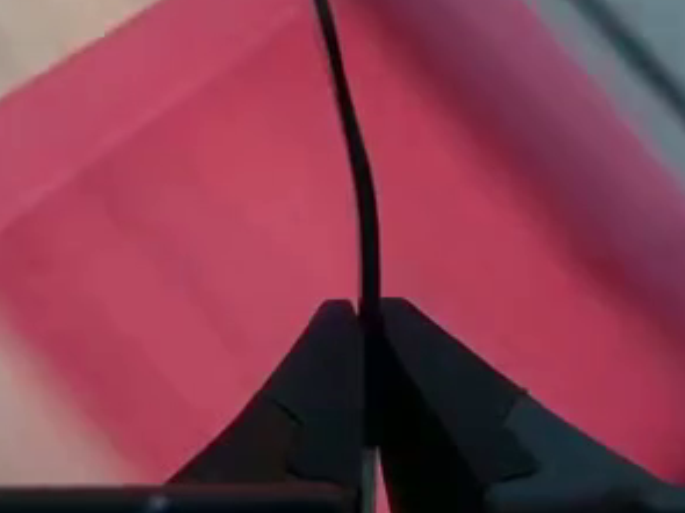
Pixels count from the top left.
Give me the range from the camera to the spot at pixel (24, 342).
Looks like 8.9 in.
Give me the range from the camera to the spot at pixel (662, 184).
Looks like 9.7 in.
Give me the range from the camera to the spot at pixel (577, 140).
Looks like 10.1 in.
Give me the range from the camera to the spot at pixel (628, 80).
Looks like 58.3 in.
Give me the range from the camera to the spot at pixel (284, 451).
Looks like 2.5 in.
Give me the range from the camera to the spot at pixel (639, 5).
Looks like 60.5 in.
